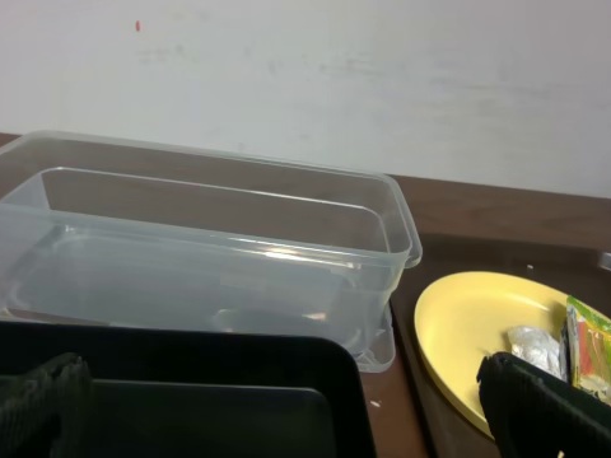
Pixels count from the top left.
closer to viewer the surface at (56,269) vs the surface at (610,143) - the surface at (56,269)
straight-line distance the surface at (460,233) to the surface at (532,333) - 7.4 inches
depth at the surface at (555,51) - 21.2 inches
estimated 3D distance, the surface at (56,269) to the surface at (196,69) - 14.2 inches
